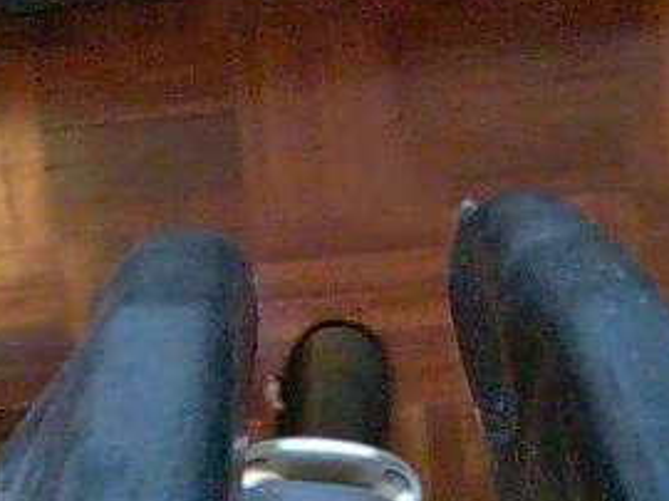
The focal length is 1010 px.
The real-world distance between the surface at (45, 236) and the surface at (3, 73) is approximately 112 mm.
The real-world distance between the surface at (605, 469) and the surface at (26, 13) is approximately 669 mm.
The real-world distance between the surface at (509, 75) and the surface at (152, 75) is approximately 239 mm.
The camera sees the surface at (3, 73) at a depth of 671 mm.
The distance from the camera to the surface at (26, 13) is 668 mm.
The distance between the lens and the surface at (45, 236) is 677 mm.
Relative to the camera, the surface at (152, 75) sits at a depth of 671 mm.
